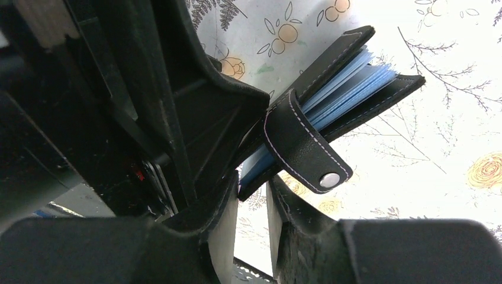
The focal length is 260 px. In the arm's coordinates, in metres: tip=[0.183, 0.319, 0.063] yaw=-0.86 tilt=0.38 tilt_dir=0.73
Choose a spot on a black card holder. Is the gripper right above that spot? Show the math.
Black card holder: pixel (388, 89)
Spot straight below the gripper: (252, 176)
Gap right in the picture ≈ 0.062 m
Gap up in the picture ≈ 0.054 m
Picture right, in the arm's axes = (cos(yaw), sin(yaw)) = (cos(-0.86), sin(-0.86)) = (0.652, -0.758)
Picture up, in the arm's axes = (-sin(yaw), cos(yaw)) = (0.758, 0.652)
Move = gap right · picture right + gap up · picture up = 0.062 · (0.652, -0.758) + 0.054 · (0.758, 0.652) = (0.081, -0.012) m
Goal = tip + move = (0.183, 0.319) + (0.081, -0.012) = (0.264, 0.307) m
Length of the move = √(0.081² + (-0.012)²) = 0.082 m
Lined up (within 0.02 m)? 0.082 ≥ 0.02, so no
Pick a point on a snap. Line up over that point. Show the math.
Snap: pixel (329, 179)
Spot straight below the gripper: (252, 176)
Gap right in the picture ≈ 0.037 m
Gap up in the picture ≈ 0.014 m
Picture right, in the arm's axes = (cos(yaw), sin(yaw)) = (cos(-0.86), sin(-0.86)) = (0.652, -0.758)
Picture up, in the arm's axes = (-sin(yaw), cos(yaw)) = (0.758, 0.652)
Move = gap right · picture right + gap up · picture up = 0.037 · (0.652, -0.758) + 0.014 · (0.758, 0.652) = (0.035, -0.019) m
Goal = tip + move = (0.183, 0.319) + (0.035, -0.019) = (0.218, 0.300) m
Length of the move = √(0.035² + (-0.019)²) = 0.040 m
Lined up already (within 0.02 m)? 0.040 ≥ 0.02, so no
